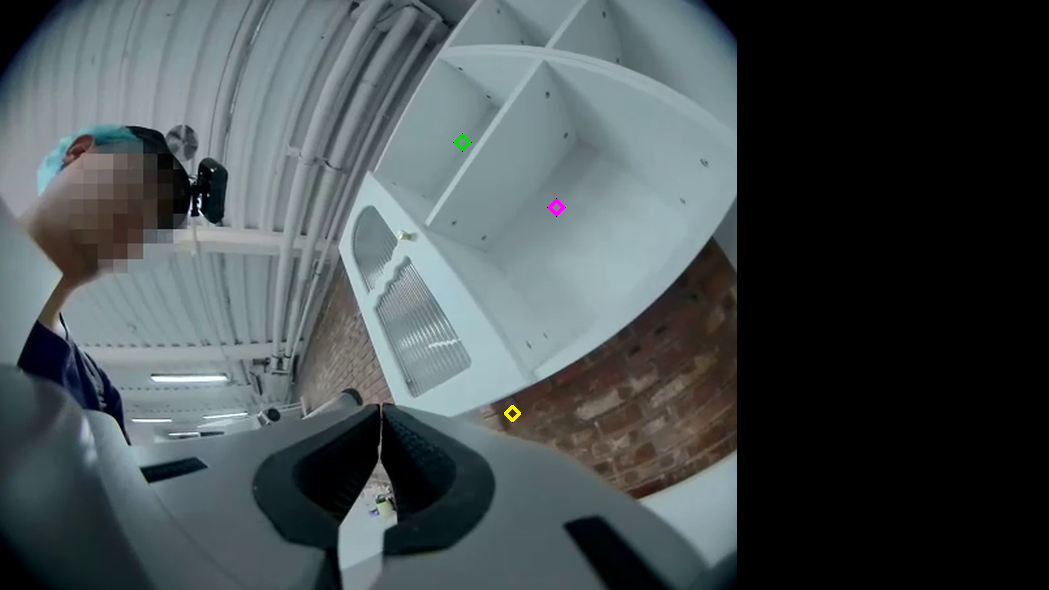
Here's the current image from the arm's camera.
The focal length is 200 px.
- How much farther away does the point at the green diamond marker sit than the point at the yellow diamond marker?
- ~85 mm
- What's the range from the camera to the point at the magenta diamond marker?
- ~316 mm
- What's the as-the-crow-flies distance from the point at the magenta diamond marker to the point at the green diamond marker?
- ~381 mm
